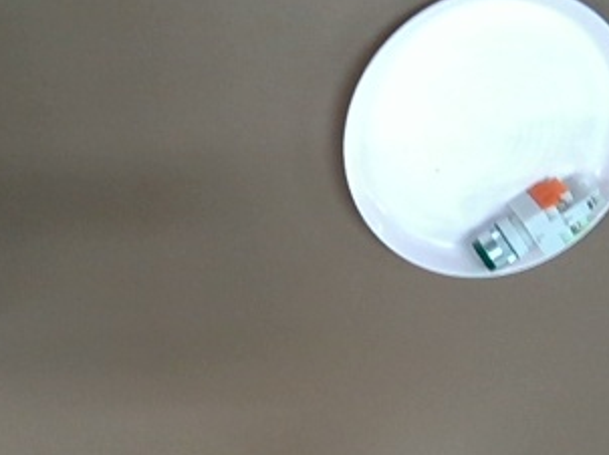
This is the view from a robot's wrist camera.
The camera depth at the pink plate located at (x=468, y=101) is 49.8cm.
The camera depth at the spot at pixel (x=305, y=399) is 57.7cm.
The camera depth at the spot at pixel (x=271, y=286) is 54.0cm.
The camera depth at the spot at pixel (x=301, y=63) is 48.6cm.
The camera depth at the spot at pixel (x=45, y=208) is 50.9cm.
The camera depth at the spot at pixel (x=19, y=270) is 52.4cm.
The distance separating the pink plate located at (x=468, y=101) and the spot at pixel (x=305, y=399) is roughly 24.4cm.
The straight-line distance between the spot at pixel (x=19, y=270) and the spot at pixel (x=271, y=286) is 17.3cm.
